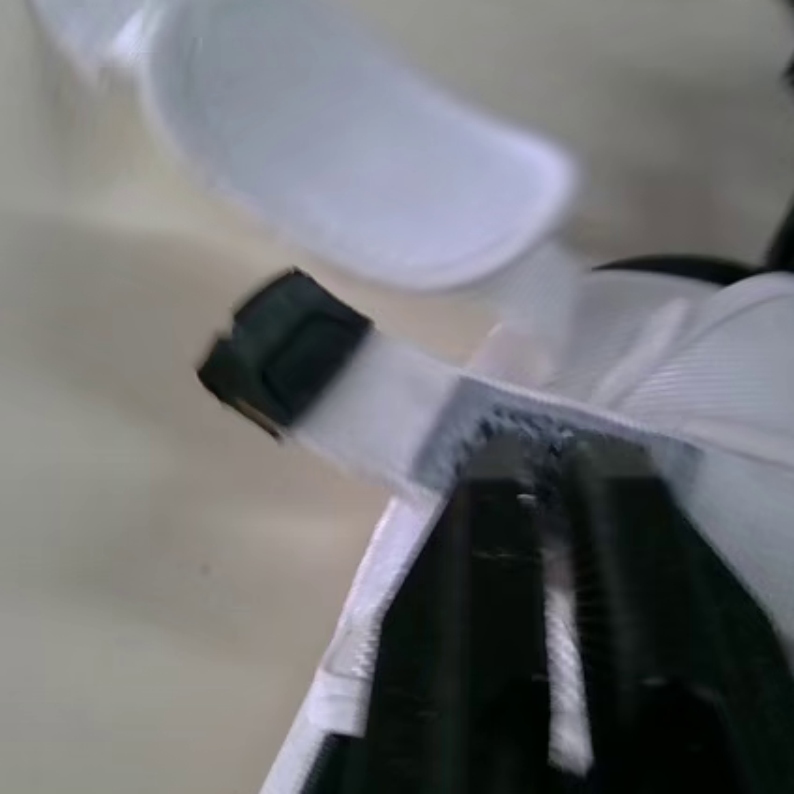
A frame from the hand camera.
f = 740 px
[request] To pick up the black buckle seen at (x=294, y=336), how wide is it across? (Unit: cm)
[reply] 1.6 cm.
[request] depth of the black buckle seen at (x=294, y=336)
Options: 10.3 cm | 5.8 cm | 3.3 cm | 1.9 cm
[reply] 10.3 cm
